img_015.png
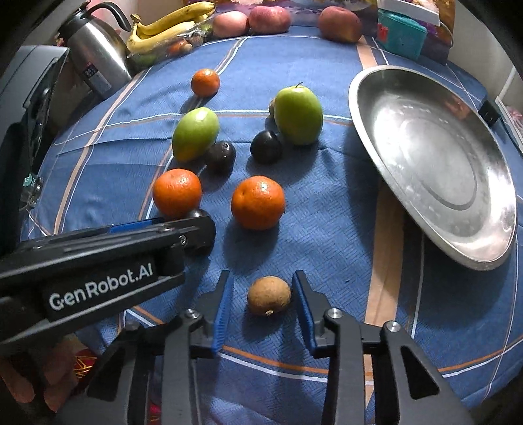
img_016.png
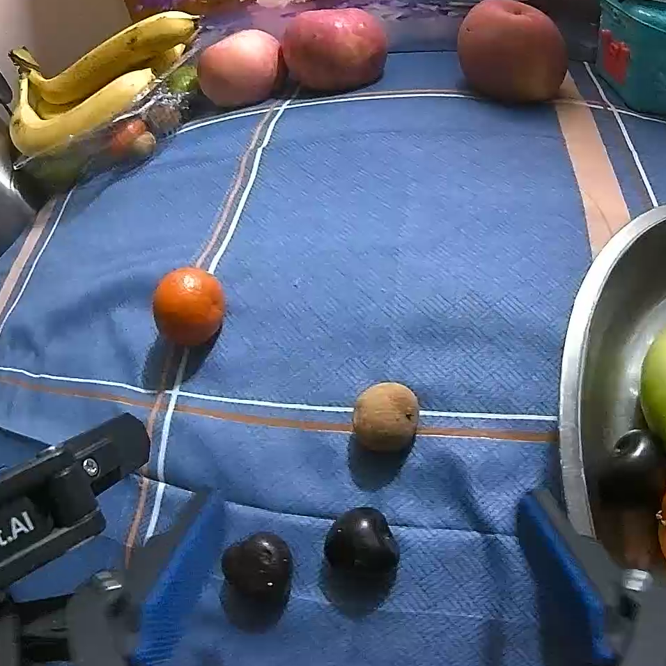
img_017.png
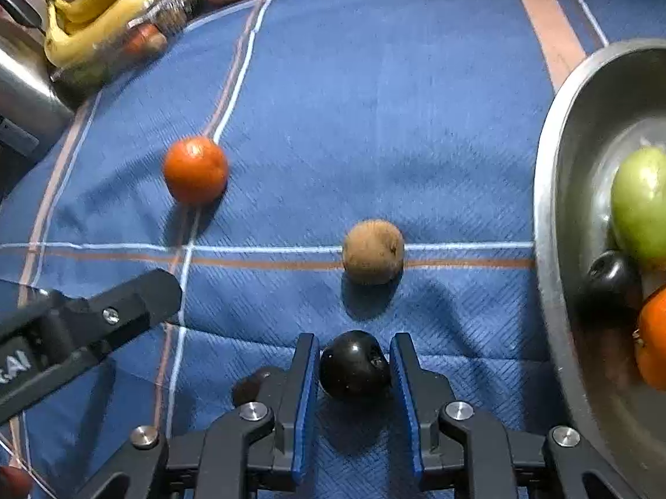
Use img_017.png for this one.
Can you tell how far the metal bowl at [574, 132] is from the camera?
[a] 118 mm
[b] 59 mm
a
